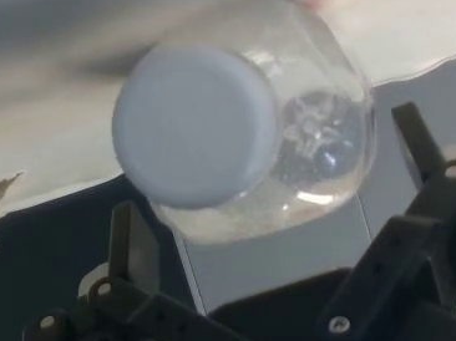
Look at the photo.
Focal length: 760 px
Could you tell me the width of the white cap? -> Approx. 3.3 centimeters.
Estimate the camera's range to the white cap. -> Approx. 14.4 centimeters.
Kindly provide the distance between the bottle at (242, 128) and the white cap at (194, 112). -> Approx. 1.0 centimeters.
depth from camera for the bottle -> Approx. 14.3 centimeters.
